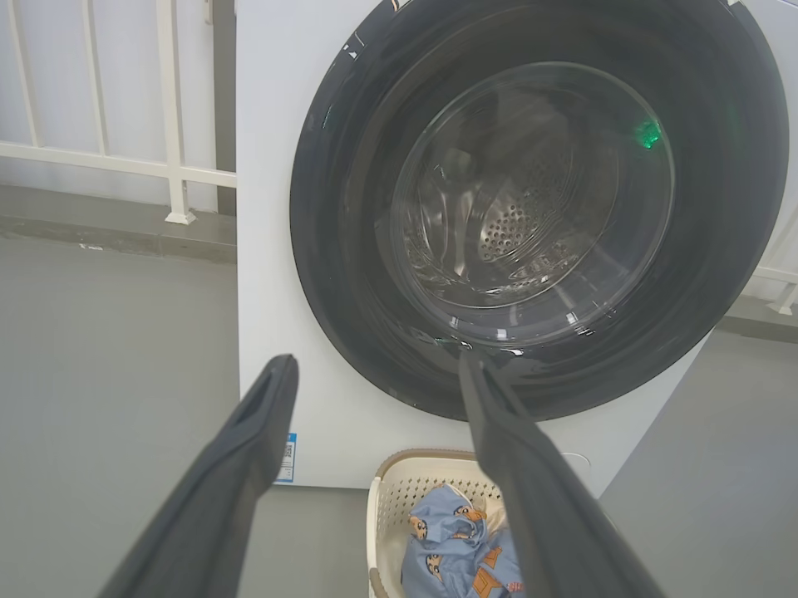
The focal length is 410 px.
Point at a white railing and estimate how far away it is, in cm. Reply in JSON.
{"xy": [24, 149], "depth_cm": 97.6}
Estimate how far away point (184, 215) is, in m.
1.076
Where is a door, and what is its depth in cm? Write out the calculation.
Location: (358, 290)
Endpoints: (290, 210), (778, 210)
Apparent size = 778 − 290 = 488 px
Physical size ≈ 45.8 cm
Depth = focal length × physical size ÷ apparent size = 410 × 45.8 ÷ 488 = 38.5 cm
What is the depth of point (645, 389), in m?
0.552
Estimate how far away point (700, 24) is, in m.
0.312
